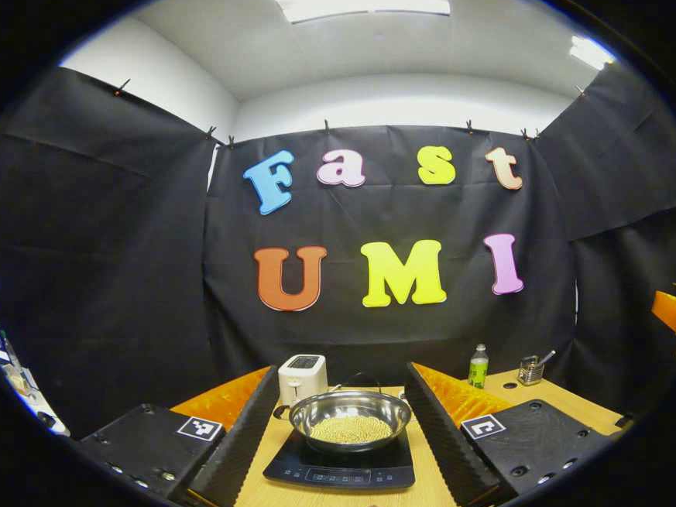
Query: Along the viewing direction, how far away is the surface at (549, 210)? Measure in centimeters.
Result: 89.7
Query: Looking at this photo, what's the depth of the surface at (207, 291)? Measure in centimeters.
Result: 100.5
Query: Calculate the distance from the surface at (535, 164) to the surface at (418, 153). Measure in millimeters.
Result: 720
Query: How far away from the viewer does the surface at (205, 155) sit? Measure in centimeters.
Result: 108.6
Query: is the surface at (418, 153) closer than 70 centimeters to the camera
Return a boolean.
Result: False
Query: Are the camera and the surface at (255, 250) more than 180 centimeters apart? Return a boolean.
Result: False
